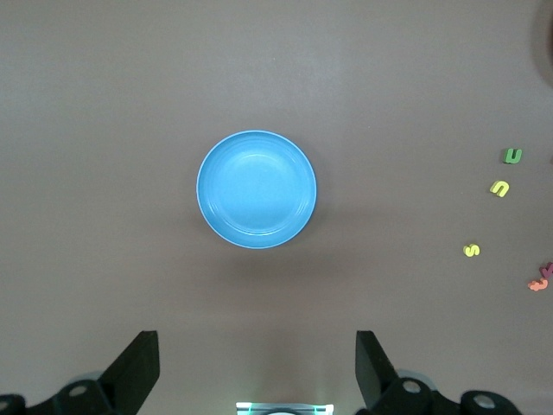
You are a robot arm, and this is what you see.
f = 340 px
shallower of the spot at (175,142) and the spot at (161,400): The spot at (175,142)
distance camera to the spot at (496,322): 62.3 centimeters
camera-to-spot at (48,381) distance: 66.2 centimeters
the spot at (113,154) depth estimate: 55.9 centimeters
